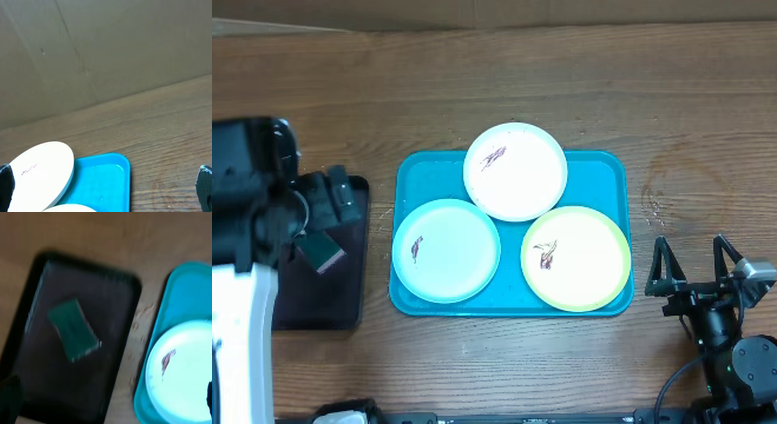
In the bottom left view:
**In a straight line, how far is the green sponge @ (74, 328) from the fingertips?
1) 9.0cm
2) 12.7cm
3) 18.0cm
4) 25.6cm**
4)

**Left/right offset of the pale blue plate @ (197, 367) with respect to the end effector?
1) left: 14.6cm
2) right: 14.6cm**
2)

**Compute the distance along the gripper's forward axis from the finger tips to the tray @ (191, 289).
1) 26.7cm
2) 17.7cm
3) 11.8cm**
1)

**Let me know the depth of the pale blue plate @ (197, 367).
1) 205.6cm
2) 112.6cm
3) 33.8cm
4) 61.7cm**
3)

